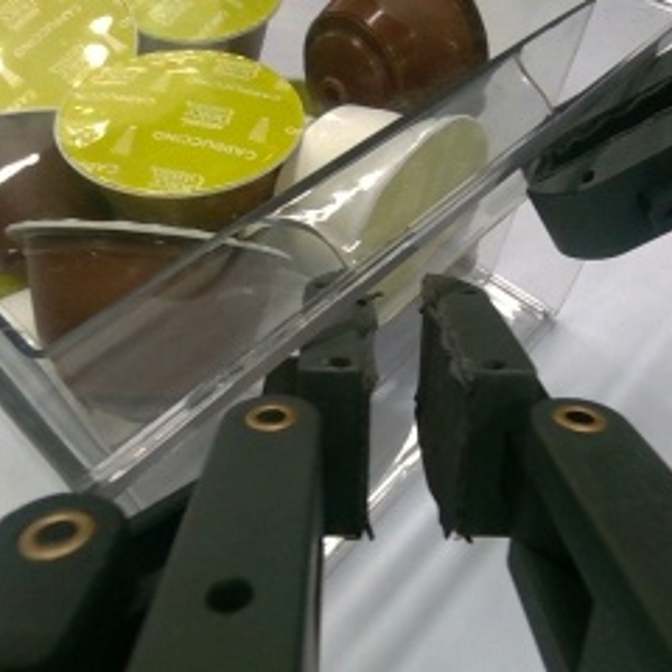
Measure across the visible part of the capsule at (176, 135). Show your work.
Physical size ≈ 4.8 cm
Edges: (56, 118), (292, 153)
Apparent size = √((292 - 56)² + (153 - 118)²) = 239 px
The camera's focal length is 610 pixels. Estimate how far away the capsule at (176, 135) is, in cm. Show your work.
Distance from the camera = focal length × physical size / apparent size = 610 × 4.8 / 239 = 12.3 cm
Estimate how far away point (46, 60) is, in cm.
14.9
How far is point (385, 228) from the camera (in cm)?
10.9
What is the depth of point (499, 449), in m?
0.074
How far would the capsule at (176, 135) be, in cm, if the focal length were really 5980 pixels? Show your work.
Distance from the camera = focal length × physical size / apparent size = 5980 × 4.8 / 239 = 120.1 cm
